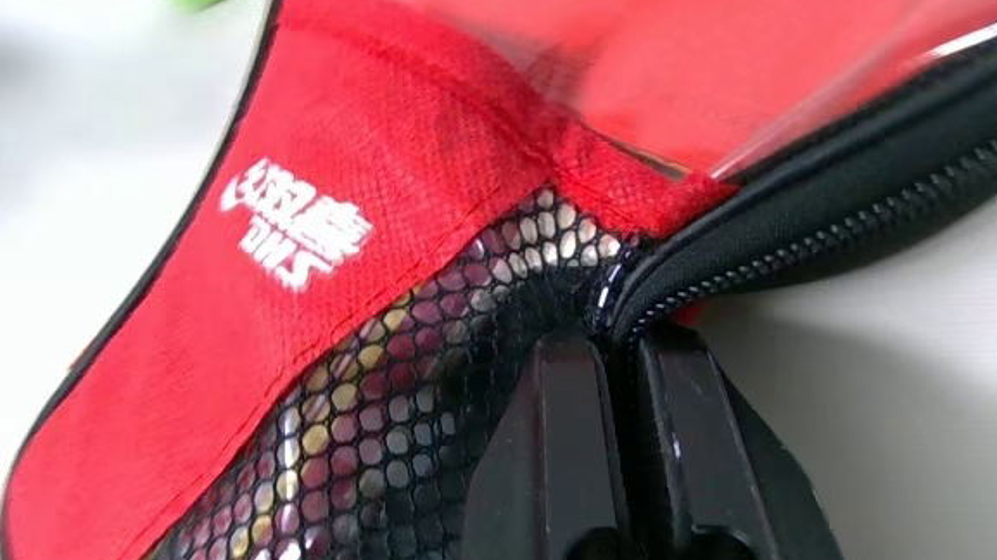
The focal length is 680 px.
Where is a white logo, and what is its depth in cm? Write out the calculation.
Location: (301, 232)
Endpoints: (258, 263), (315, 189)
Apparent size = √((315 − 258)² + (263 − 189)²) = 93 px
Physical size ≈ 1.5 cm
Depth = focal length × physical size ÷ apparent size = 680 × 1.5 ÷ 93 = 11.0 cm
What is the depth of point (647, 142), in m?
0.10
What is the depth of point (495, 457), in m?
0.07
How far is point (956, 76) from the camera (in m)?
0.07
